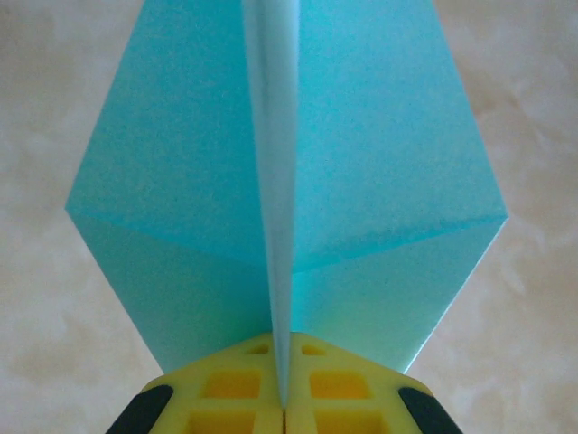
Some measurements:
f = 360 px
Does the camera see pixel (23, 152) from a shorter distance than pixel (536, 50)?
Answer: Yes.
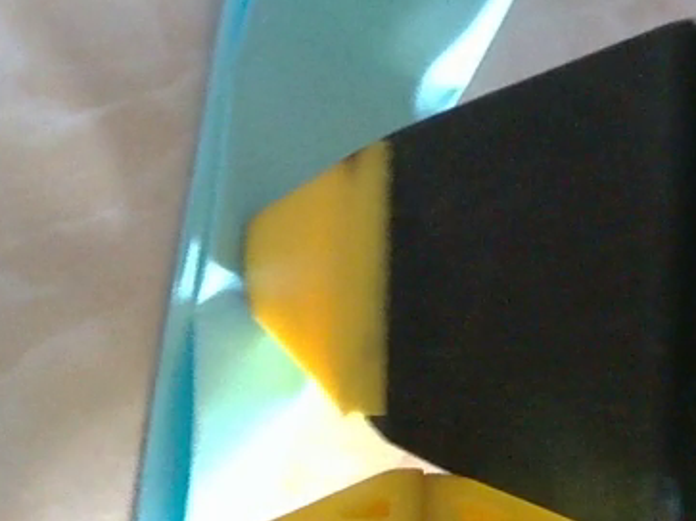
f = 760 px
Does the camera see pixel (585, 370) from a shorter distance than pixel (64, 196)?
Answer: Yes.
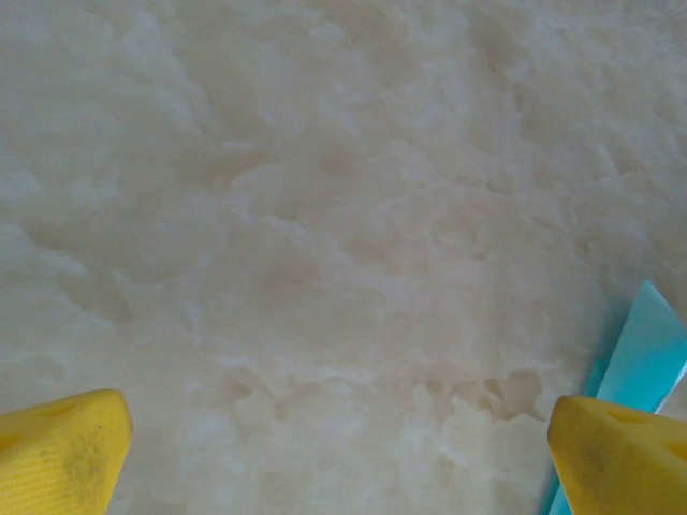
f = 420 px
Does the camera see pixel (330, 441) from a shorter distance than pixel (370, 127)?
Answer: Yes.
